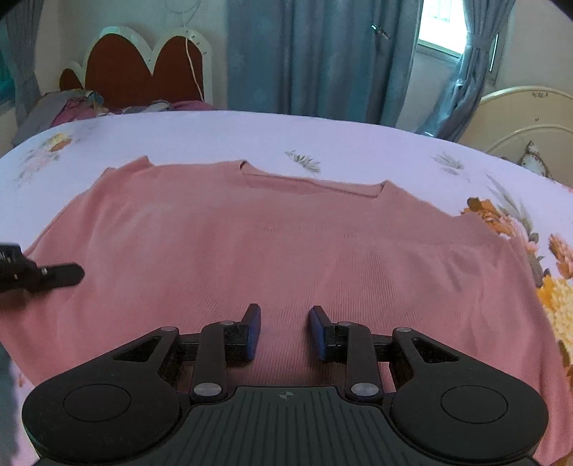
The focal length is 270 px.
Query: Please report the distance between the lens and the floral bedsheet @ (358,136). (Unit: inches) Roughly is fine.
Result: About 15 inches
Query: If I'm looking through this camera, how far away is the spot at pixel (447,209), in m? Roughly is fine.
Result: About 0.28 metres
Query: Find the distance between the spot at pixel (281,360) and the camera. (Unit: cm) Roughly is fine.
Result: About 13 centimetres
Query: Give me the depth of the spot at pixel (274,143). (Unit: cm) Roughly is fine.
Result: About 36 centimetres
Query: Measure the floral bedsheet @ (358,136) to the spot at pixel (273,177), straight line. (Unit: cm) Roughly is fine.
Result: About 19 centimetres
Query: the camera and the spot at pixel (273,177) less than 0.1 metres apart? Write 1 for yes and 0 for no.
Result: 0
